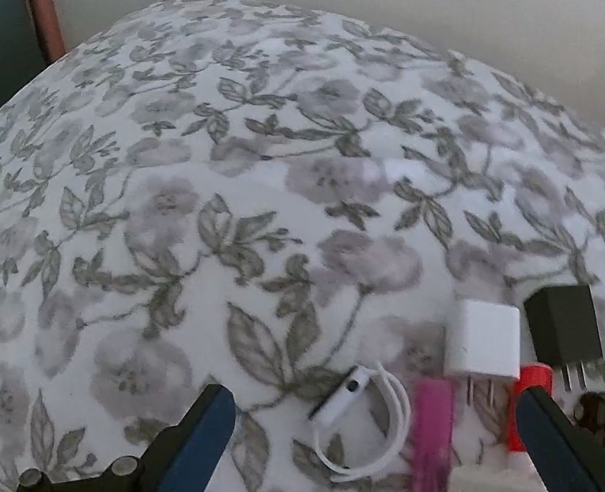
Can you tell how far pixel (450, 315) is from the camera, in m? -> around 0.195 m
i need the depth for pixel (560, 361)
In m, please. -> around 0.164 m
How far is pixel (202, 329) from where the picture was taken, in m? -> around 0.213 m
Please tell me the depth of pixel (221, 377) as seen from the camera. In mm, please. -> around 196 mm
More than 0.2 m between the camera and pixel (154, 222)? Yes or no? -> yes
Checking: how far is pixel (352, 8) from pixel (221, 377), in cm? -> around 50.2 cm
